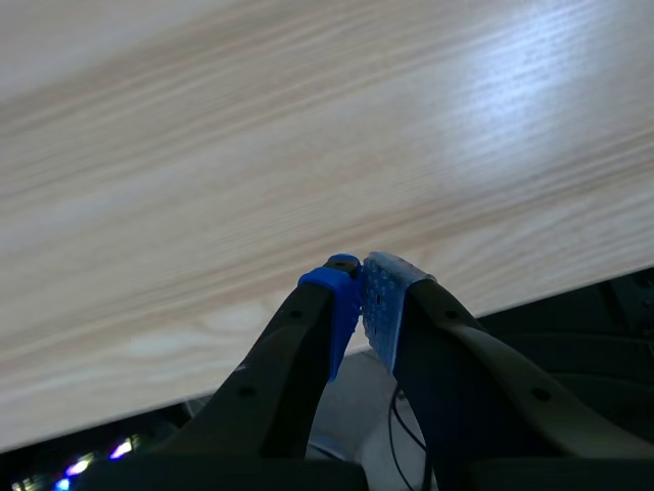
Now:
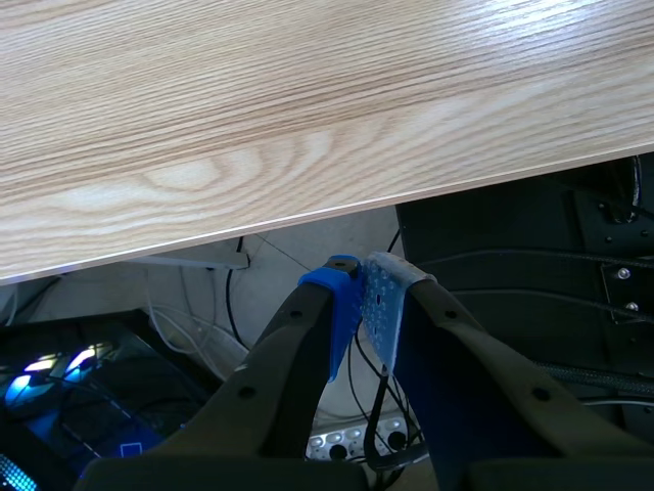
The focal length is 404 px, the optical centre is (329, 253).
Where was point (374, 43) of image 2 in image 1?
[398, 183]
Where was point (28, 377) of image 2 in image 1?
[67, 482]
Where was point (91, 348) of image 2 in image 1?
[127, 440]
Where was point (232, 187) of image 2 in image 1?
hidden
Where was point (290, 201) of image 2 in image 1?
hidden
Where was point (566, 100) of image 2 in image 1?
[590, 221]
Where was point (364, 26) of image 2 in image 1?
[387, 167]
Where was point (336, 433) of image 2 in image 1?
out of view
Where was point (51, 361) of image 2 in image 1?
[89, 461]
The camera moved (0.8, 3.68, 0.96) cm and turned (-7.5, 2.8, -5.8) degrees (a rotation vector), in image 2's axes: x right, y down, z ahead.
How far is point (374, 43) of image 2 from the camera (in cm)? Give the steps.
Match in image 1: (398, 183)
Lens distortion: small
Without the rotation = (398, 183) rotated by (7.5, -2.8, 5.8) degrees = (389, 134)
Disparity in y = 134 - 43 = 91 px
Pixels from centre = 134 - 253 = -119 px
Depth = (focal length × move down - pixels from centre × move ahead) / disparity = (404 × 3.68 - (-119) × 0.96) / 91 = (1486.72 - (-114.24)) / 91 = 1600.96 / 91 = 17.6 cm
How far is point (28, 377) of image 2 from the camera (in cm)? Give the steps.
Match in image 1: (67, 482)
Lens distortion: small
Without the rotation = (67, 482) rotated by (7.5, -2.8, 5.8) degrees = (36, 396)
Disparity in y = 396 - 377 = 19 px
Pixels from centre = 396 - 253 = 143 px
Depth = (focal length × move down - pixels from centre × move ahead) / disparity = (404 × 3.68 - 143 × 0.96) / 19 = (1486.72 - 137.28) / 19 = 1349.44 / 19 = 71.0 cm
